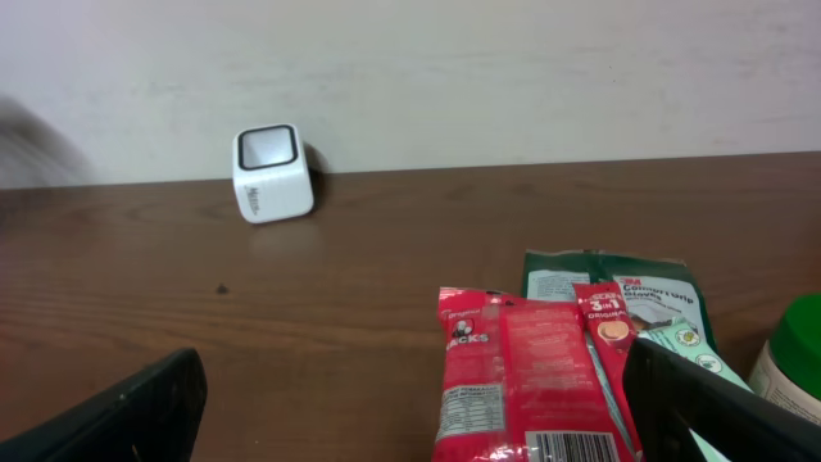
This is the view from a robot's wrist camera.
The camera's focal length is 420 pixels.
> So is the red snack packet at (526, 377) left of the fingers, or right of them? Reply in plain English.
Right, that's it.
> Operator question: is the white barcode scanner at (272, 173) on the right of the gripper?
No.
> In order to align with the green-capped bottle at (794, 353), should the arm translate left or right? Reply in plain English.
My answer: right.
